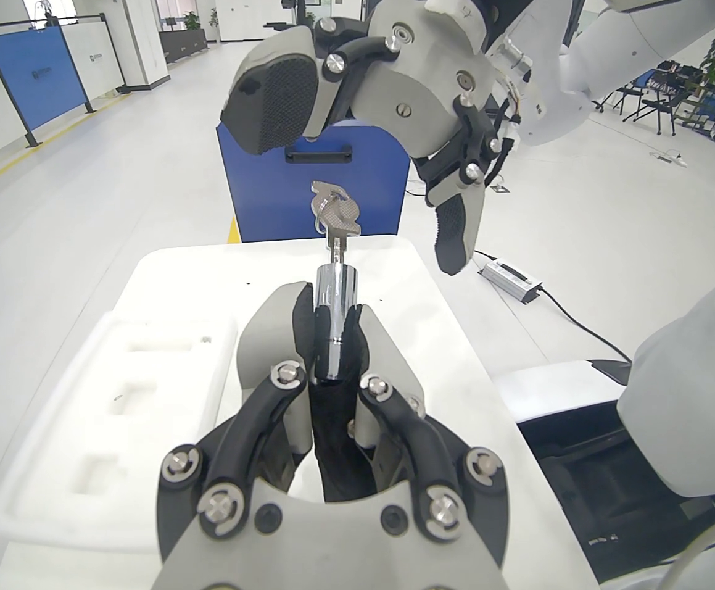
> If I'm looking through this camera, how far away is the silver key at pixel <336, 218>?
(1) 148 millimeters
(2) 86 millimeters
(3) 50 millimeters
1
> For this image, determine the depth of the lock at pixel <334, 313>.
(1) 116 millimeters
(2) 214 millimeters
1
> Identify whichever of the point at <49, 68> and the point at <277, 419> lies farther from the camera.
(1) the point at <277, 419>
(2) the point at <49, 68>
2
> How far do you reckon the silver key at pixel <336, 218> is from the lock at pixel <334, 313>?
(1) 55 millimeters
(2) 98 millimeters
1
